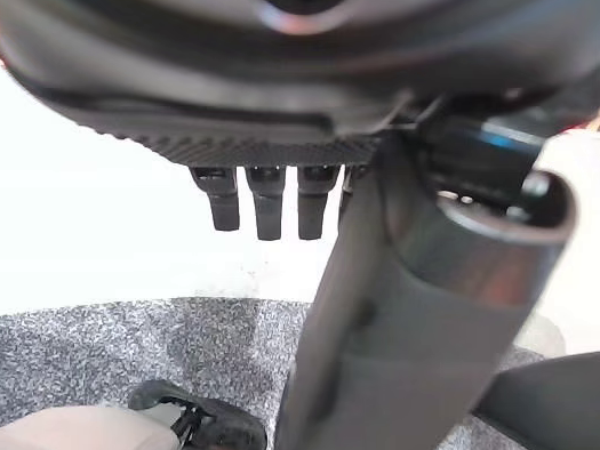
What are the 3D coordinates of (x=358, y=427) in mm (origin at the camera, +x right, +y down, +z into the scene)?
(12, 41, 67)

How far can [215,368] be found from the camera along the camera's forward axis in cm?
49.1

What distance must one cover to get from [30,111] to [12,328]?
33.1 cm

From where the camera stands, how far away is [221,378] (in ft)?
1.60

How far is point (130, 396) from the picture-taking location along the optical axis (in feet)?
1.49

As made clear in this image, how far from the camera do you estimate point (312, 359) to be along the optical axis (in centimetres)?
6.6

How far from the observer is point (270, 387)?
500 millimetres

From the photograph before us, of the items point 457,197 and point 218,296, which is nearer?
point 457,197

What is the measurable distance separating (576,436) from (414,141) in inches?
20.06

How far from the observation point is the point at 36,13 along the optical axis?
44mm

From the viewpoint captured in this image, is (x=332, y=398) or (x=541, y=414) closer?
(x=332, y=398)

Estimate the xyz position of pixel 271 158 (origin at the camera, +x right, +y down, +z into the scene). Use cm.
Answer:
(-0.7, -1.6, 8.7)

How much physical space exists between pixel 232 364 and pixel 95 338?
194 mm

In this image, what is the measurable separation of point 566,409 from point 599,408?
36 mm

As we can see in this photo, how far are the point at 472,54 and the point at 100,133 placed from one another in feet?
0.20

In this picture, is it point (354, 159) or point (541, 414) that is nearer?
point (354, 159)

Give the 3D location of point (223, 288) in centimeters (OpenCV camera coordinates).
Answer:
(-11.9, 9.9, 52.9)

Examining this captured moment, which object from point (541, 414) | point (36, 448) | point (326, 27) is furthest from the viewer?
point (541, 414)

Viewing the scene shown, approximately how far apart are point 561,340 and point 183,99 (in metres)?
0.87

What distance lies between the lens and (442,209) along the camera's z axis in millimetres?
48

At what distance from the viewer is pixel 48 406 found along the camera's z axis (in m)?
0.43

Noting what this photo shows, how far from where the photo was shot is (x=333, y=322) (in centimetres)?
6.1

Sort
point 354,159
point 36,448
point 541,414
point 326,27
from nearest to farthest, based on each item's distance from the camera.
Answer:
1. point 326,27
2. point 354,159
3. point 36,448
4. point 541,414
